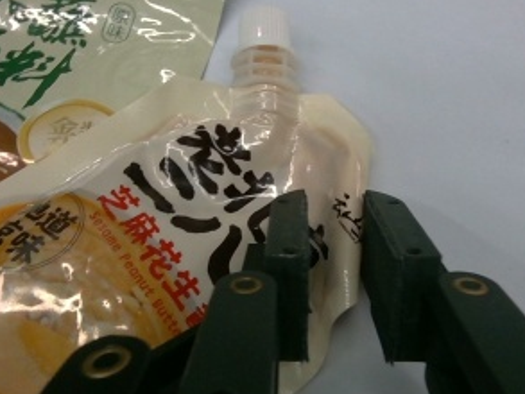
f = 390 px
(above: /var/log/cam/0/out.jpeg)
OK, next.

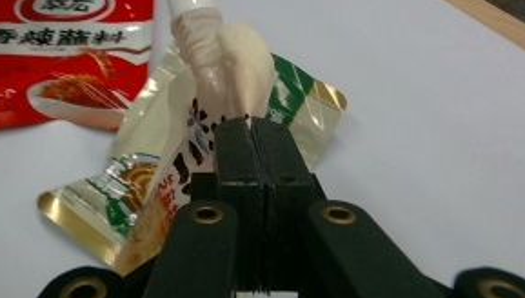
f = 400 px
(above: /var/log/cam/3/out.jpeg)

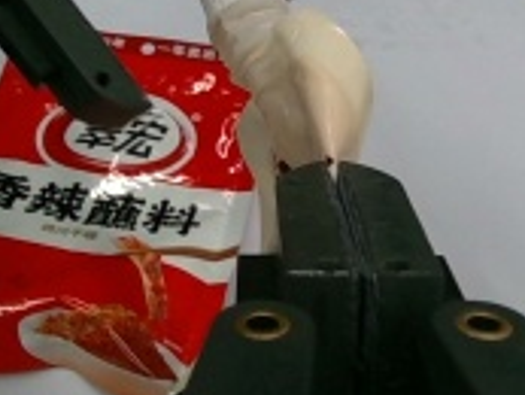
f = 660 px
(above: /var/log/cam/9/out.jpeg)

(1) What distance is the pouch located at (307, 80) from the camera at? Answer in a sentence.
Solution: The pouch located at (307, 80) lies at roughly 134 millimeters from the camera.
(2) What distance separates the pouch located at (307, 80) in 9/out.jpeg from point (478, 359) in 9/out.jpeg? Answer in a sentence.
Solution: Point (478, 359) in 9/out.jpeg lies at a distance from the pouch located at (307, 80) in 9/out.jpeg of about 80 millimeters.
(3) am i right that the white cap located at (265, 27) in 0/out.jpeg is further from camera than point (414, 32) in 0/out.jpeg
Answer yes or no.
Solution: no
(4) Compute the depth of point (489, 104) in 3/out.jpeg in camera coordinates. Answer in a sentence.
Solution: Relative to the camera, point (489, 104) in 3/out.jpeg sits at a depth of 346 millimeters.
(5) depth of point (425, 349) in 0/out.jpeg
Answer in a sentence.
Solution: The camera sees point (425, 349) in 0/out.jpeg at a depth of 70 millimeters.
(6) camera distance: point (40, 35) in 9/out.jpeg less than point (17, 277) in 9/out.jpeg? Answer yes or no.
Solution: yes
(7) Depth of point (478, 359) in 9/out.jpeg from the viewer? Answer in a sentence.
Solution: Along the camera's viewing axis, point (478, 359) in 9/out.jpeg is 66 millimeters out.
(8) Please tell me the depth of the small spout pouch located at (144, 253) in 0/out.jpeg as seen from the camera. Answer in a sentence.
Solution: The small spout pouch located at (144, 253) in 0/out.jpeg lies at roughly 84 millimeters from the camera.
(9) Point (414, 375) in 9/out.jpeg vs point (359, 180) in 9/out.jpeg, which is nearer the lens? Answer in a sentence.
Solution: In the depth comparison of point (414, 375) in 9/out.jpeg and point (359, 180) in 9/out.jpeg, the closer one is point (414, 375) in 9/out.jpeg.
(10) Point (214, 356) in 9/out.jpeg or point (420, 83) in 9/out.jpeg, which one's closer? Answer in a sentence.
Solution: Comparing how far point (420, 83) in 9/out.jpeg and point (214, 356) in 9/out.jpeg are from the camera, the nearer is point (214, 356) in 9/out.jpeg.
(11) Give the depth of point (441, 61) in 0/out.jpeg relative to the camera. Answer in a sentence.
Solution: Along the camera's viewing axis, point (441, 61) in 0/out.jpeg is 136 millimeters out.
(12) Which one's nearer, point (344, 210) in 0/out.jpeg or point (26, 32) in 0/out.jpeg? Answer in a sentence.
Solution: For point (344, 210) in 0/out.jpeg versus point (26, 32) in 0/out.jpeg, closer to the camera is point (344, 210) in 0/out.jpeg.
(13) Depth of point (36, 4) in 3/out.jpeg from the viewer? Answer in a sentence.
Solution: The camera depth at point (36, 4) in 3/out.jpeg is 317 millimeters.
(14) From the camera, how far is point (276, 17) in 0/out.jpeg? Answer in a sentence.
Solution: The depth of point (276, 17) in 0/out.jpeg is 131 millimeters.
